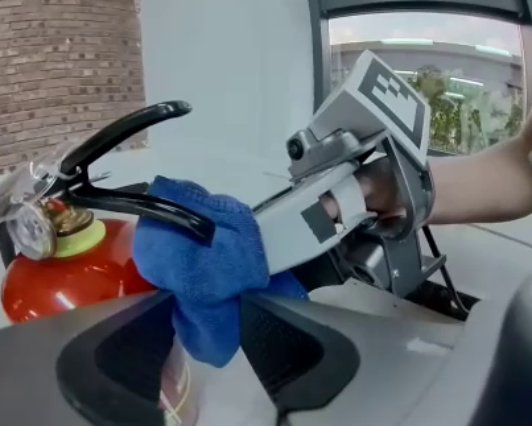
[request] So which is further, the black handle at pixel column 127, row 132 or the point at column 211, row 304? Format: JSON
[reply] {"value": "point at column 211, row 304"}
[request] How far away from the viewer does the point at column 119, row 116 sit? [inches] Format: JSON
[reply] {"value_in": 39.9}
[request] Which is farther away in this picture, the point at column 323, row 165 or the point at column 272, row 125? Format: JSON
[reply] {"value": "point at column 272, row 125"}
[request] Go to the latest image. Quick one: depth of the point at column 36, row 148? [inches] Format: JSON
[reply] {"value_in": 24.3}
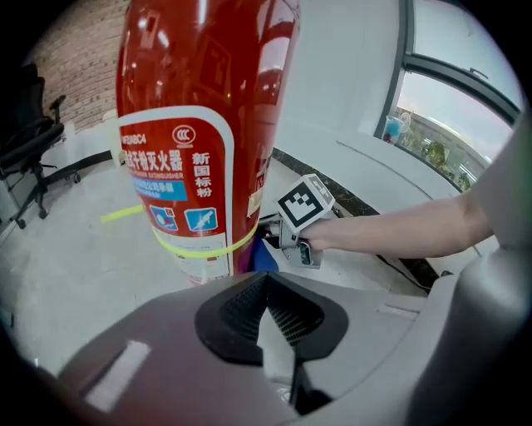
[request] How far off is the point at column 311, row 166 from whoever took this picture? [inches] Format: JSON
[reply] {"value_in": 30.0}
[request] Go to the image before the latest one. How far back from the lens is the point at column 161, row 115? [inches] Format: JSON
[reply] {"value_in": 2.7}
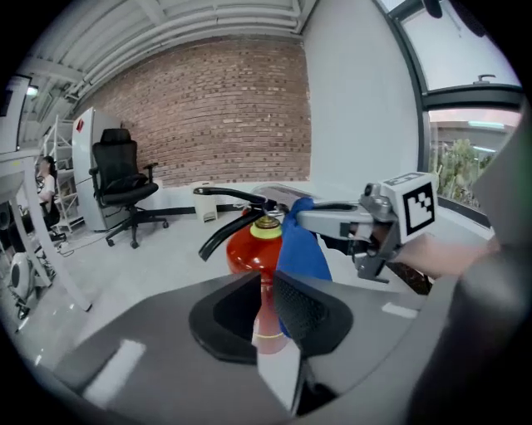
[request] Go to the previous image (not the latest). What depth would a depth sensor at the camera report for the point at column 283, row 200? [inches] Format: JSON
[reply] {"value_in": 7.4}
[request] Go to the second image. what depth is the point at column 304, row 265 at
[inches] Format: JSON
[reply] {"value_in": 8.6}
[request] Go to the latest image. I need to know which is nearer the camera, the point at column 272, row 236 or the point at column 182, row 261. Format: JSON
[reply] {"value": "point at column 272, row 236"}
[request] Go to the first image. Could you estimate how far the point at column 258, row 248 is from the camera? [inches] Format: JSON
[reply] {"value_in": 3.8}
